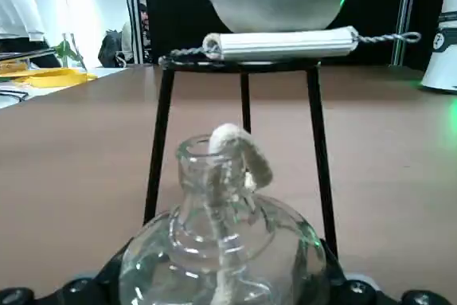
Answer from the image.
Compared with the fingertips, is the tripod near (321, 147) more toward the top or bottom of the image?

Top.

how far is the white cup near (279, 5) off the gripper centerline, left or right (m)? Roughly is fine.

Right 0.02 m.

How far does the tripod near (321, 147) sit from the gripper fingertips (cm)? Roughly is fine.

About 7 cm.

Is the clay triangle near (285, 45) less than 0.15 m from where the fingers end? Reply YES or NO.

YES.

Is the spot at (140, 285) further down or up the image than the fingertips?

Down.

